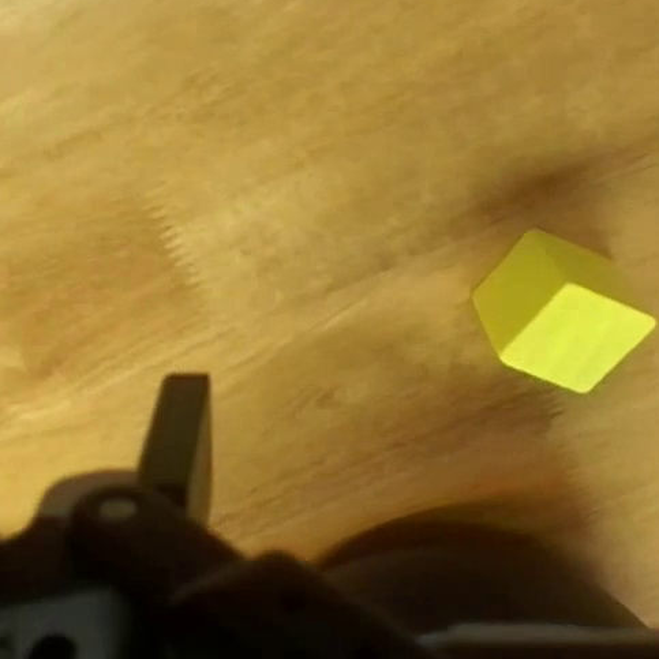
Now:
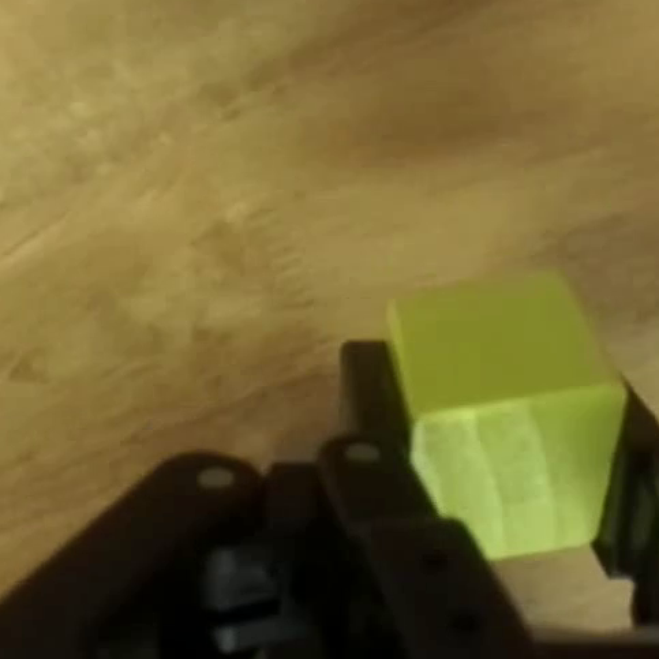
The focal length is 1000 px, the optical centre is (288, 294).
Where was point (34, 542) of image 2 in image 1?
[314, 522]
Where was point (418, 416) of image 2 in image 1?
moved
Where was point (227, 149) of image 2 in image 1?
[490, 243]
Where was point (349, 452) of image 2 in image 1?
on the gripper
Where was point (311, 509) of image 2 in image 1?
on the gripper
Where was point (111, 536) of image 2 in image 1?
on the gripper
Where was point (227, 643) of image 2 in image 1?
on the gripper
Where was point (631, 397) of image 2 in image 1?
on the gripper
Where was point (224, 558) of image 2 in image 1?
on the gripper
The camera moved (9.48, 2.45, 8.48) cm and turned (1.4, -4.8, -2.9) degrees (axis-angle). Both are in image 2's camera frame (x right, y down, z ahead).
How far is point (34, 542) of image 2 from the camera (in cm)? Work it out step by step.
In image 1: (314, 522)
Lens distortion: small
Corrected for the turn = (314, 522) rotated by (-1.4, 4.8, 2.9) degrees = (386, 552)
Parallax in x = 386 - 34 = 352 px
Pixels from centre = 386 - 288 = 98 px
Depth = (focal length * move right - pixels from centre * move ahead) / parallax = (1000 * 9.48 - 98 * 8.48) / 352 = (9480 - 831.04) / 352 = 8648.96 / 352 = 24.6 cm
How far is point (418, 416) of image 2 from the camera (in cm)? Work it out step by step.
In image 1: it moved, so can't triangulate
Depth: about 13.7 cm
